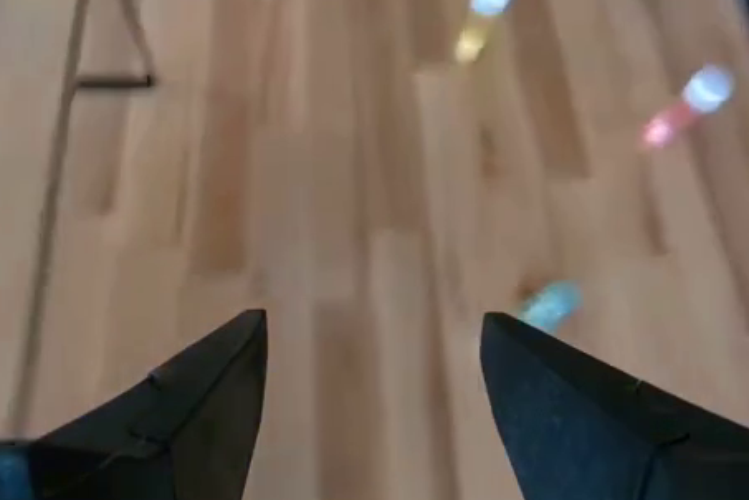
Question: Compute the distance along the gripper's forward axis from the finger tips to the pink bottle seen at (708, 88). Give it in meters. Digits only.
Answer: 0.296

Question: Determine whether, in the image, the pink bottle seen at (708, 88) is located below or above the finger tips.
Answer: above

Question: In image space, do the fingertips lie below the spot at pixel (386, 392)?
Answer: no

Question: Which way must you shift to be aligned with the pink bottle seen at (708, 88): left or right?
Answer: right

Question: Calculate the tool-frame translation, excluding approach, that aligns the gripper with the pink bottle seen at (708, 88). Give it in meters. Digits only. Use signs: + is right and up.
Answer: [0.253, 0.031]

